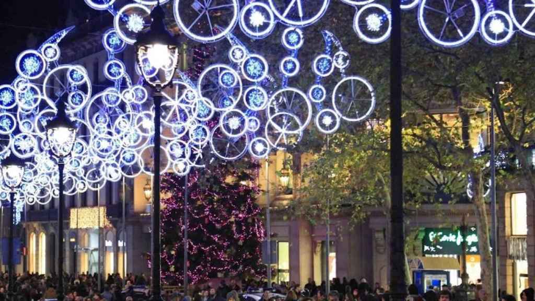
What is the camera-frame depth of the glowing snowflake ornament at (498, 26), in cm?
1998.4
